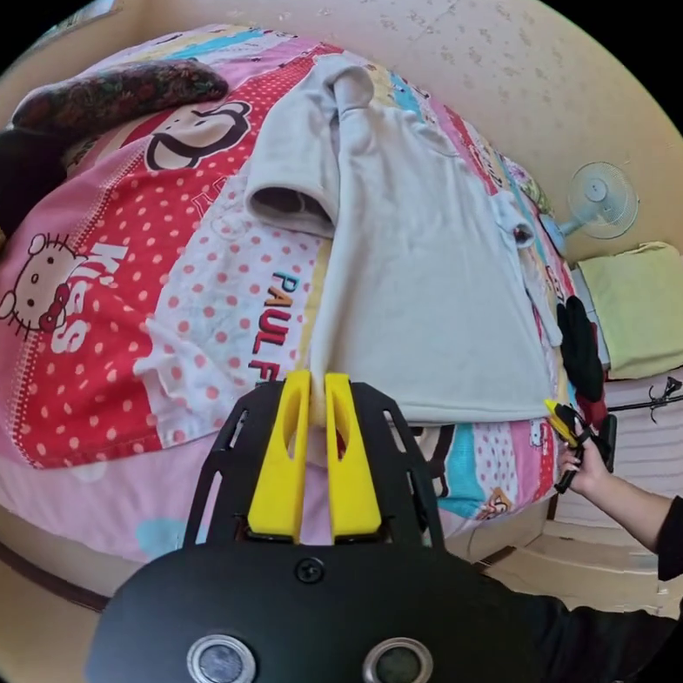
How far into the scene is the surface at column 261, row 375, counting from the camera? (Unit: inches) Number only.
7
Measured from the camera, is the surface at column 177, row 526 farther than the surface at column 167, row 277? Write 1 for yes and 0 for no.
0
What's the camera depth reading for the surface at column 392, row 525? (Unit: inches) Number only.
2
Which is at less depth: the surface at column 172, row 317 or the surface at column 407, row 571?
surface at column 407, row 571
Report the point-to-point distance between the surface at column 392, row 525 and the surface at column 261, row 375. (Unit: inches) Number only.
6
